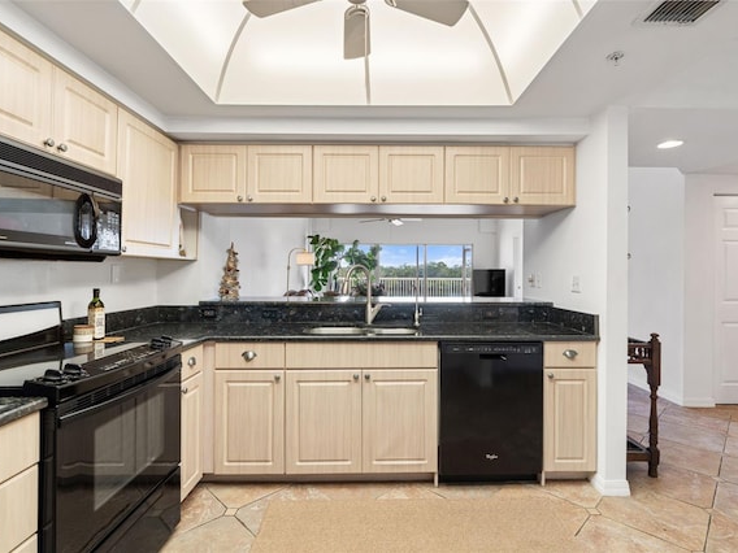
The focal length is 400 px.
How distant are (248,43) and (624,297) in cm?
262

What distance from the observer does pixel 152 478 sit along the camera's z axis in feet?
5.98

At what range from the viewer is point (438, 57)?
7.62ft

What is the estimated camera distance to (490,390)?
2381mm

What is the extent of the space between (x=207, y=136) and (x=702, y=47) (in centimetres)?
270

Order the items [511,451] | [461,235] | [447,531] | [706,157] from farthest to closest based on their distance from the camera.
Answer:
[461,235]
[706,157]
[511,451]
[447,531]

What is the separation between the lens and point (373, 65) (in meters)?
2.34

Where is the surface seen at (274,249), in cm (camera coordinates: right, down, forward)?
(-129, -37, 551)

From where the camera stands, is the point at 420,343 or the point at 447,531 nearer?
the point at 447,531

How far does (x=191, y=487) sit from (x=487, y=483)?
5.69 ft

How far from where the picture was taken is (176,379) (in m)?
2.02

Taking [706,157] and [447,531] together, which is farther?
[706,157]

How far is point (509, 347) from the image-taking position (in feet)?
7.83

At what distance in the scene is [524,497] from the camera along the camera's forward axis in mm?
2296

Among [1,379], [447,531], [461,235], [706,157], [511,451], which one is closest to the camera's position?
[1,379]

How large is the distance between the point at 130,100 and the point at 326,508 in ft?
8.14

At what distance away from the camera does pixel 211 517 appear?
83.8 inches

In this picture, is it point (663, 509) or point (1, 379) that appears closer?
point (1, 379)

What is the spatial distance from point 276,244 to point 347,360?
3503 millimetres

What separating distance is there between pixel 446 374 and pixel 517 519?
82cm

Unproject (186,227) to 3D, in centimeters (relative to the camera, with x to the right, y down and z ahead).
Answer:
(-133, -35, 293)

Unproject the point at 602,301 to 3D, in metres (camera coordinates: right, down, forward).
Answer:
(1.40, 0.15, 2.38)

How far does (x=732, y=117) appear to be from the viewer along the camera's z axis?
2467 mm
